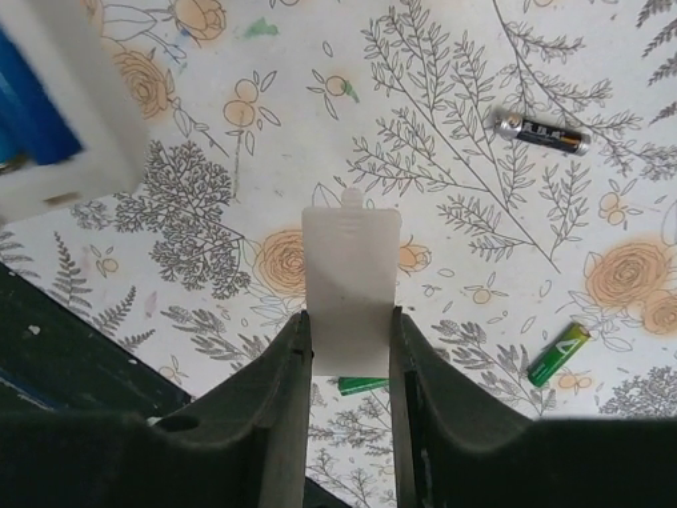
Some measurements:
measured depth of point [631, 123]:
225 millimetres
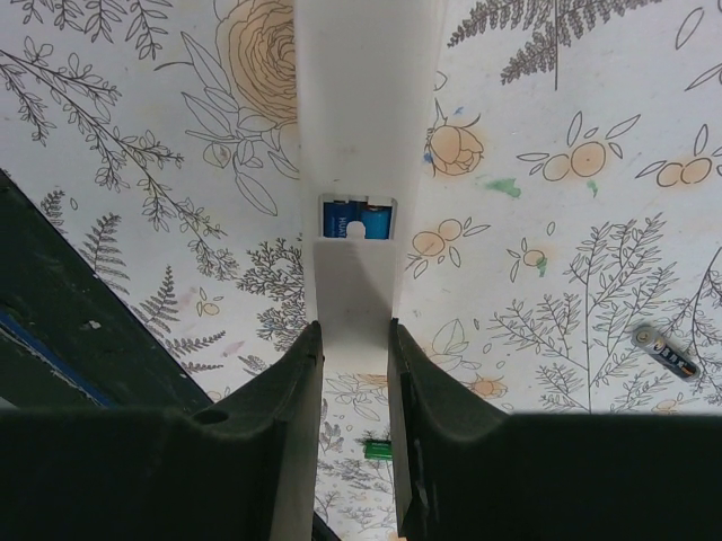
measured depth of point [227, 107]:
137 millimetres
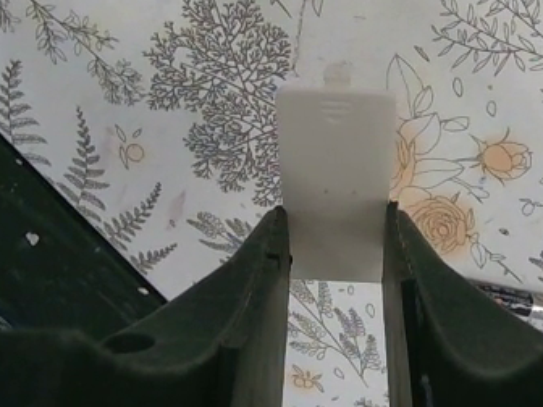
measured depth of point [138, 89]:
250 millimetres
